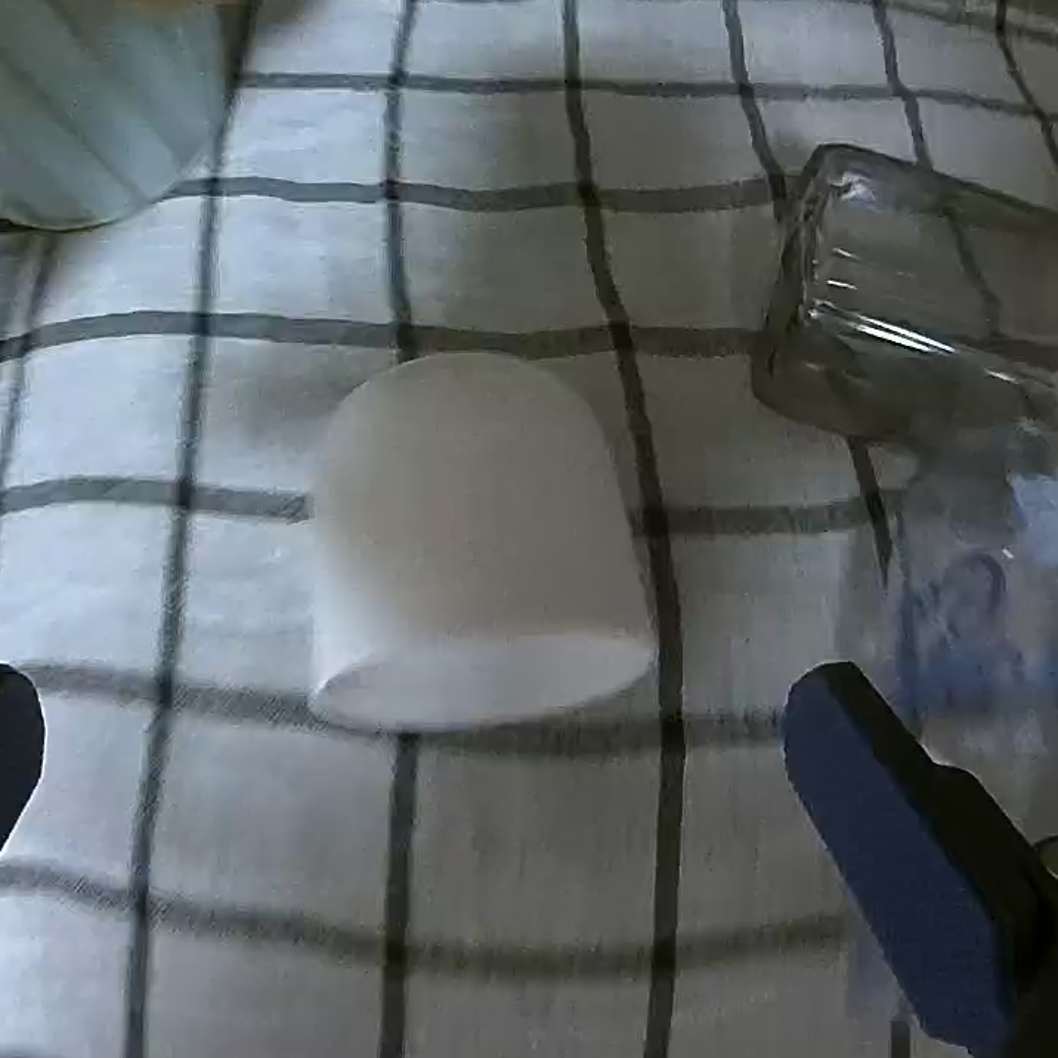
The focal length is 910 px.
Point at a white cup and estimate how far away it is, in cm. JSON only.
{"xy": [476, 541], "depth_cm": 15.7}
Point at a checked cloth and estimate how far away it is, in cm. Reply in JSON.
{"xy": [423, 1033], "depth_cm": 17.0}
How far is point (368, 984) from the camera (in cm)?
17.6
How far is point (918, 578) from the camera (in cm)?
16.4
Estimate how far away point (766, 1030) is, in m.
0.16
